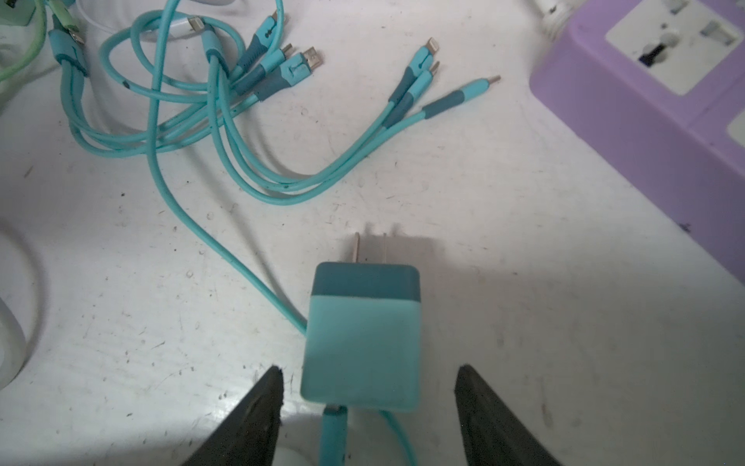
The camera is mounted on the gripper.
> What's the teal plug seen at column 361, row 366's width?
39 mm
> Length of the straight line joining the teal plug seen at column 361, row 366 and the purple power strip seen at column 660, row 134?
134 mm
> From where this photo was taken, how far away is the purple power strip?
96 mm
